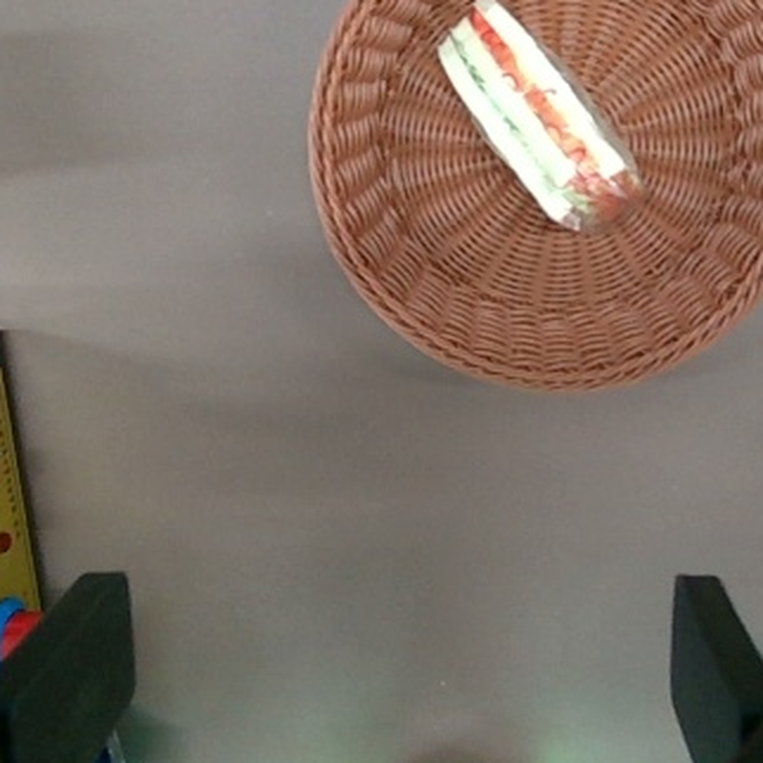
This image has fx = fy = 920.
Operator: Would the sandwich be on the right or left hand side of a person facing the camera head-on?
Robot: Left.
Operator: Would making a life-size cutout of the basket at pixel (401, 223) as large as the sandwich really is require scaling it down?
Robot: Yes.
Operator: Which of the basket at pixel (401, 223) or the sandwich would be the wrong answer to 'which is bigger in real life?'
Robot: The sandwich.
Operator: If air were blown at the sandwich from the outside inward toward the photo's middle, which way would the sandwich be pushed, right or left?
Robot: Left.
